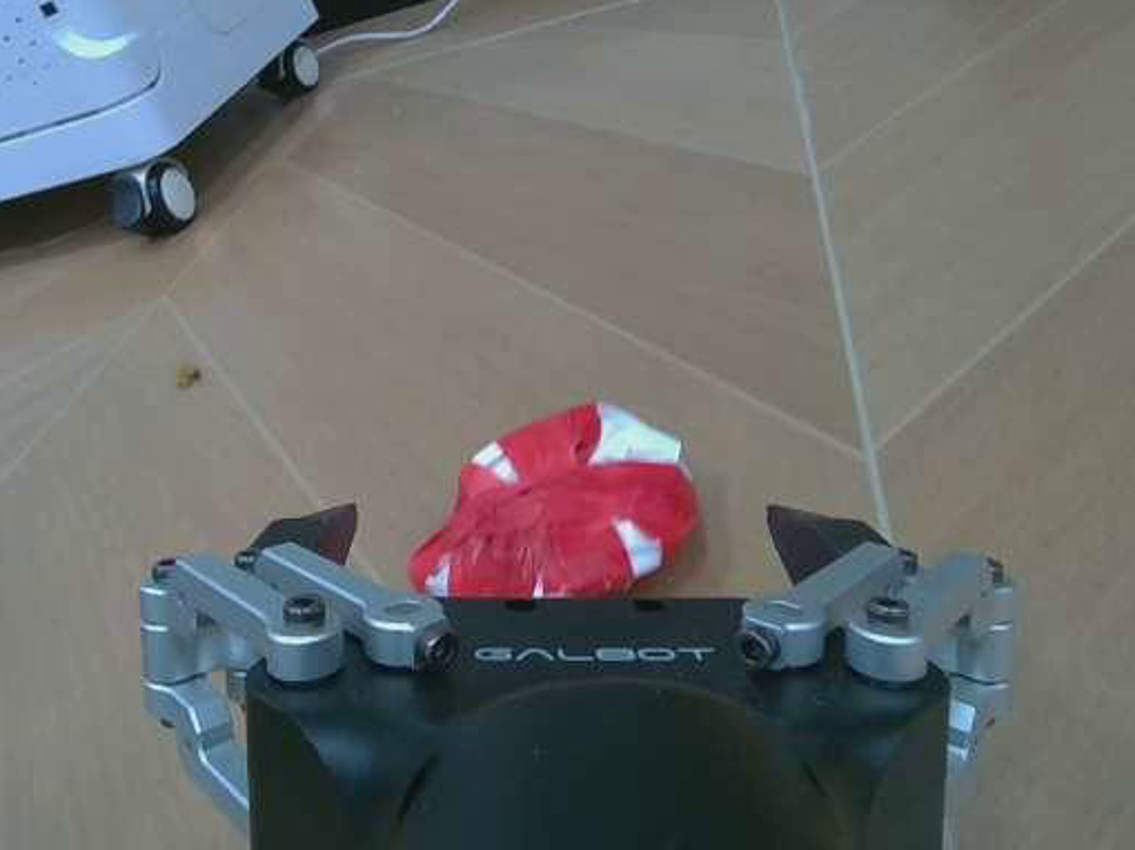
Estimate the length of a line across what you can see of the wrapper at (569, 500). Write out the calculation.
Actual size ≈ 7.4 cm
Opposite edges: (455, 500), (697, 500)
Size in the image = 697 − 455 = 242 px
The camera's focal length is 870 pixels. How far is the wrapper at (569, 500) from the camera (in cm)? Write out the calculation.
Distance = focal length × actual size ÷ size in the image = 870 × 7.4 ÷ 242 = 26.6 cm
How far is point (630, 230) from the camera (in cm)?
44.4
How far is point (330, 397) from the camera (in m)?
0.403
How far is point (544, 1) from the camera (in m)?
0.883
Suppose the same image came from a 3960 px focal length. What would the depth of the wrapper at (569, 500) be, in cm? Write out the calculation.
Distance = focal length × actual size ÷ size in the image = 3960 × 7.4 ÷ 242 = 121.1 cm
